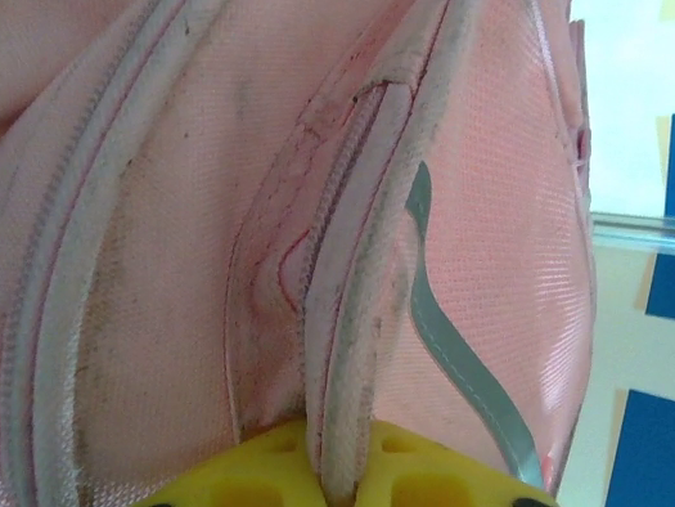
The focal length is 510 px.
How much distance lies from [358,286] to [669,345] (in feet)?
2.58

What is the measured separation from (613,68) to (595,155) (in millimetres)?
166

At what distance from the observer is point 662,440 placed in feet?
2.17

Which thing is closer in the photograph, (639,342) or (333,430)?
(333,430)

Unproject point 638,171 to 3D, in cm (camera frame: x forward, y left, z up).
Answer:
(64.4, -38.6, 10.5)

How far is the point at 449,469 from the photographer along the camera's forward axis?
7.2 centimetres

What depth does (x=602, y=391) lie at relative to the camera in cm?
71.4

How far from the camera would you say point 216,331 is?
0.315 feet

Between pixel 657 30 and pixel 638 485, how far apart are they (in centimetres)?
55.7

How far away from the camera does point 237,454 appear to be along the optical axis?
0.08m

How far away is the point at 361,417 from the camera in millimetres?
72

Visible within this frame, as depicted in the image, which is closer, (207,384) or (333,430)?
(333,430)

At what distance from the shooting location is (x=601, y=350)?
734 mm

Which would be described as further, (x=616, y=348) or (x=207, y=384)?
(x=616, y=348)

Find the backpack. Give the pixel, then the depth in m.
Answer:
[349, 375], 0.072 m

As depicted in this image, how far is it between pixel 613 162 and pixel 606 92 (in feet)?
0.48

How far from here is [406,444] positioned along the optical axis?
0.262 feet

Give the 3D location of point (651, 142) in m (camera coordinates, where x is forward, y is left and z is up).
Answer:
(0.581, -0.363, 0.129)
